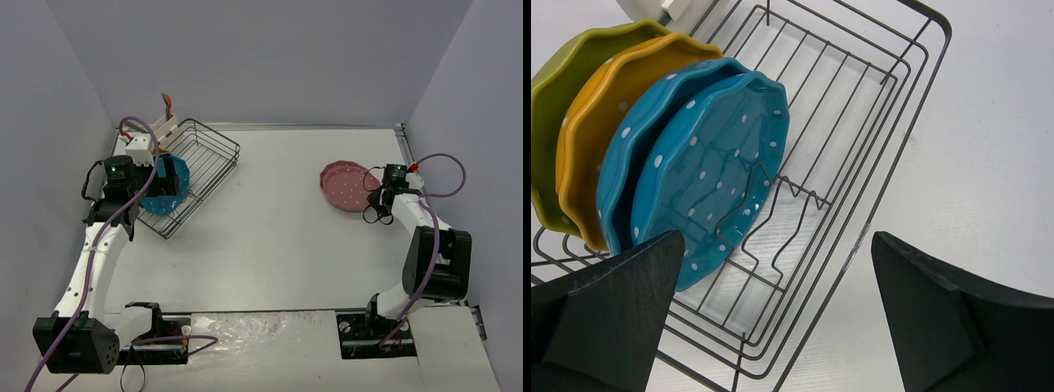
<question>Please determine how far apart the green plate @ [552, 98] and the yellow-orange plate @ [592, 122] are. A rough figure will do.</question>
<answer>About 3 cm</answer>
<question>Give me the depth of the green plate @ [552, 98]. A rough figure will do.</question>
<answer>About 20 cm</answer>
<question>Does the surface at [800, 326] or the yellow-orange plate @ [592, 122] sit farther from the camera?</question>
<answer>The surface at [800, 326]</answer>
<question>Looking at this photo, what's the depth of the surface at [667, 291]? A rough figure will do.</question>
<answer>About 13 cm</answer>
<question>Would the surface at [824, 262] be farther from the viewpoint than the surface at [1006, 99]?</question>
<answer>No</answer>
<question>How far does the camera sit from the surface at [846, 193]? A rough figure will do.</question>
<answer>About 39 cm</answer>
<question>Estimate depth: the surface at [1034, 177]. A rough figure will do.</question>
<answer>About 41 cm</answer>
<question>Report the point-to-point distance between the surface at [667, 291] and the surface at [846, 193]. A rough figure will do.</question>
<answer>About 28 cm</answer>
